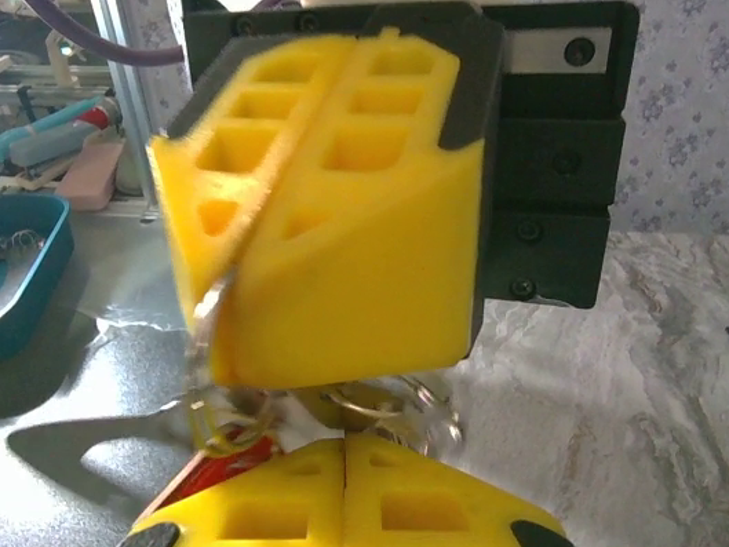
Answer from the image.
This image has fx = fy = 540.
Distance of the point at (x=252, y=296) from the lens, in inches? About 2.4 in from the camera.
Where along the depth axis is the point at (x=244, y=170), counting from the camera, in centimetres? About 8.2 cm from the camera.
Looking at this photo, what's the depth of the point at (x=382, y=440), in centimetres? Maybe 8.8 cm.
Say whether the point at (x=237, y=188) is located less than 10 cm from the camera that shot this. Yes
